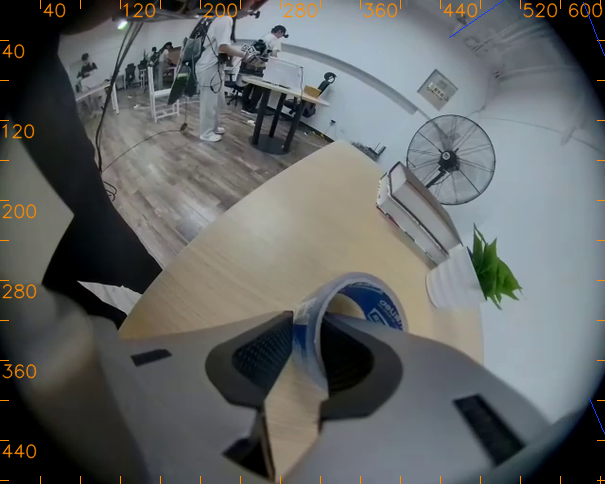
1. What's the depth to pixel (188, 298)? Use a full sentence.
The estimated depth of pixel (188, 298) from the camera is 0.098 m.
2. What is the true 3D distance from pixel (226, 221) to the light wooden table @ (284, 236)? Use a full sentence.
The vector from pixel (226, 221) to the light wooden table @ (284, 236) has a length of 0.067 m.
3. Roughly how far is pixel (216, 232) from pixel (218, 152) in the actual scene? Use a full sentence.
The distance of pixel (216, 232) from pixel (218, 152) is about 1.593 m.
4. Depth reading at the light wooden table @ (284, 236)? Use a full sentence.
The distance from the camera to the light wooden table @ (284, 236) is 0.165 m.
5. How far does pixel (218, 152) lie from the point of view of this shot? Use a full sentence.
The distance between the lens and pixel (218, 152) is 1.190 m.
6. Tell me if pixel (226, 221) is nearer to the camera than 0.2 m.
yep
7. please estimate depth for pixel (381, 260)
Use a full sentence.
The distance from the camera to pixel (381, 260) is 0.211 m.
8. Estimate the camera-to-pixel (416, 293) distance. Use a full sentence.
From the lens, pixel (416, 293) is about 0.210 m away.
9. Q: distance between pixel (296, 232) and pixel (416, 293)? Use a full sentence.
The distance from pixel (296, 232) to pixel (416, 293) is 0.236 m.
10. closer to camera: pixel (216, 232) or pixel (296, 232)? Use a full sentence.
Between pixel (216, 232) and pixel (296, 232), the lens is nearest to pixel (216, 232).
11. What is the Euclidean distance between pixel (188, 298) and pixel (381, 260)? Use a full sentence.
The segment joining pixel (188, 298) and pixel (381, 260) has a length of 0.249 m.
